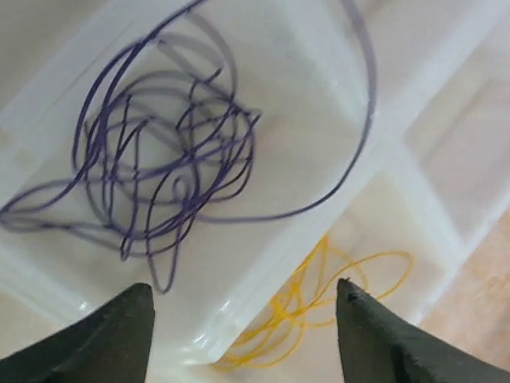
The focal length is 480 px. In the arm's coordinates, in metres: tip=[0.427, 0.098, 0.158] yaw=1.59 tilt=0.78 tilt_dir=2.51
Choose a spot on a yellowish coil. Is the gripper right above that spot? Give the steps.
Yellowish coil: pixel (253, 350)
Where the gripper would land: (120, 211)
Gap right in the picture ≈ 0.088 m
Gap up in the picture ≈ -0.113 m
Picture right, in the arm's axes = (cos(yaw), sin(yaw)) = (cos(1.59), sin(1.59)) = (-0.019, 1.000)
Picture up, in the arm's axes = (-sin(yaw), cos(yaw)) = (-1.000, -0.019)
Move = gap right * picture right + gap up * picture up = 0.088 * (-0.019, 1.000) + (-0.113) * (-1.000, -0.019) = (0.111, 0.090) m
Goal = tip + move = (0.427, 0.098) + (0.111, 0.090) = (0.538, 0.188) m
Distance to move = sqrt(0.111^2 + 0.090^2) = 0.143 m
Lined up (within 0.02 m)? 0.143 >= 0.02, so no
